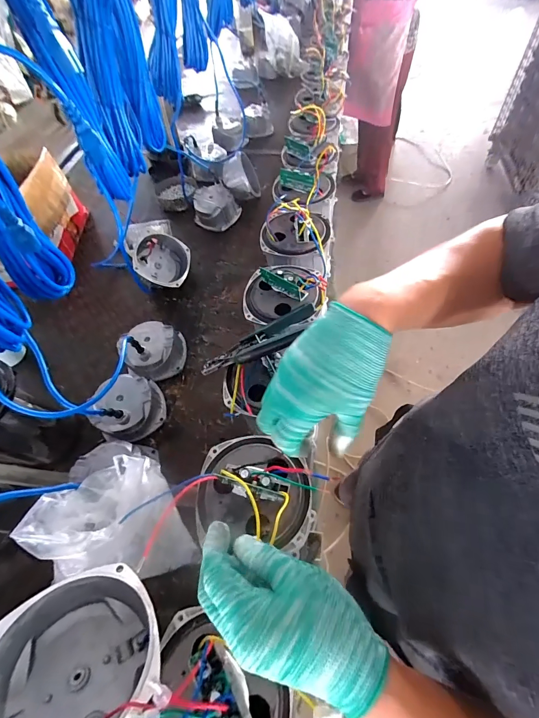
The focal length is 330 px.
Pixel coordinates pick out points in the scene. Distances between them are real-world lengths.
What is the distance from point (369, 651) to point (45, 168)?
124.8cm

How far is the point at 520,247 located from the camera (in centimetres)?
29.3

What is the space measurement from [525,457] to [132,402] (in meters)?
0.616

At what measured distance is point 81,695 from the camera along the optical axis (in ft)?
1.031

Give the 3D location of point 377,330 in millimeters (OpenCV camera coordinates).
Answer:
(90, -24, 266)

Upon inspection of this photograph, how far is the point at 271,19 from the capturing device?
1.487 metres

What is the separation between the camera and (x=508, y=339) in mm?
232

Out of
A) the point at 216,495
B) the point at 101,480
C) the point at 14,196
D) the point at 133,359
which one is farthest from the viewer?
the point at 133,359

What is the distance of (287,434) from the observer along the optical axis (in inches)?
10.74

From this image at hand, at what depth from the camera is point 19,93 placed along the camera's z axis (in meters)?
0.383

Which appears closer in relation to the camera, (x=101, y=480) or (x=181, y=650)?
(x=181, y=650)

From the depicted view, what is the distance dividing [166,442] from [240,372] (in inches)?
12.80

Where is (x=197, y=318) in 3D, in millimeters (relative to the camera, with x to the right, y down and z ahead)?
(-178, -103, 829)

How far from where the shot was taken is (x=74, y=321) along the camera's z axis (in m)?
0.870

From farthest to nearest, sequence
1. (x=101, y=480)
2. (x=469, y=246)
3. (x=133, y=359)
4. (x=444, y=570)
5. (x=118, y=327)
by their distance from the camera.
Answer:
(x=118, y=327)
(x=133, y=359)
(x=101, y=480)
(x=469, y=246)
(x=444, y=570)

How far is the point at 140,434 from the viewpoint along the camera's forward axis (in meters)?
0.669

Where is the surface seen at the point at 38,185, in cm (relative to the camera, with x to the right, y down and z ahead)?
(-61.2, -46.3, 90.2)

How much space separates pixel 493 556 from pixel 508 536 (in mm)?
20

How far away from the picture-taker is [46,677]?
323 mm

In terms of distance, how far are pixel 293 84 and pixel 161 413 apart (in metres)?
1.830

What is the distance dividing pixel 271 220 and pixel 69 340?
1.905 feet

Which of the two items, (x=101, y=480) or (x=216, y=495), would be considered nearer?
(x=216, y=495)

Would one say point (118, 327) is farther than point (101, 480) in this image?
Yes
